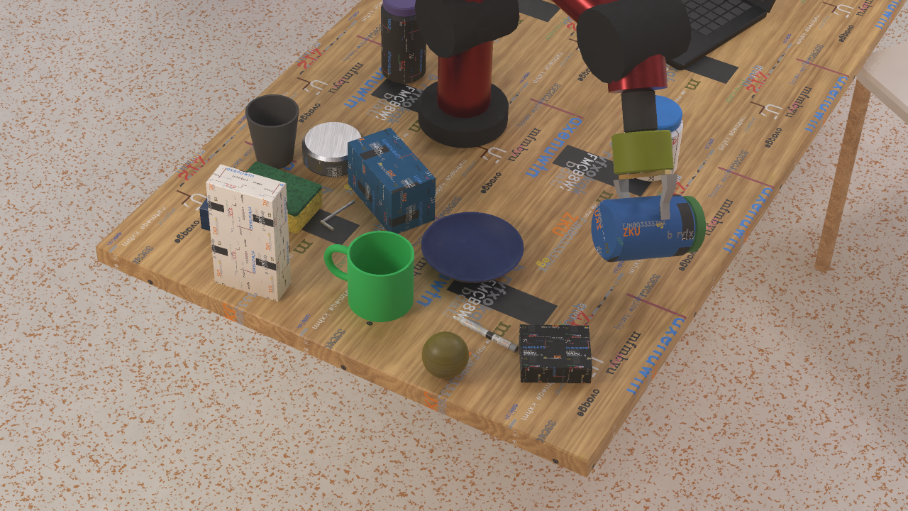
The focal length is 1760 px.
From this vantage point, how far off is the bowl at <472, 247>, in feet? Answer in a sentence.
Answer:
The camera is separated from the bowl at <472, 247> by 7.5 ft.
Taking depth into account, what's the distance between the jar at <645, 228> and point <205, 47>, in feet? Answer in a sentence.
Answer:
From the jar at <645, 228> to point <205, 47> it is 5.8 ft.
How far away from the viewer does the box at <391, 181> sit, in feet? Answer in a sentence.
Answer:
From the lens, the box at <391, 181> is about 7.4 ft away.
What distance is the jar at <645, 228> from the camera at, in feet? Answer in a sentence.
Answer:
The range from the camera to the jar at <645, 228> is 7.0 ft.
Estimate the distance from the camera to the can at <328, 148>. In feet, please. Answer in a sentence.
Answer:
Looking through the camera, the can at <328, 148> is about 7.8 ft away.
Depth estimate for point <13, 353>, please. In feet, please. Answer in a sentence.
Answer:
The depth of point <13, 353> is 9.9 ft.
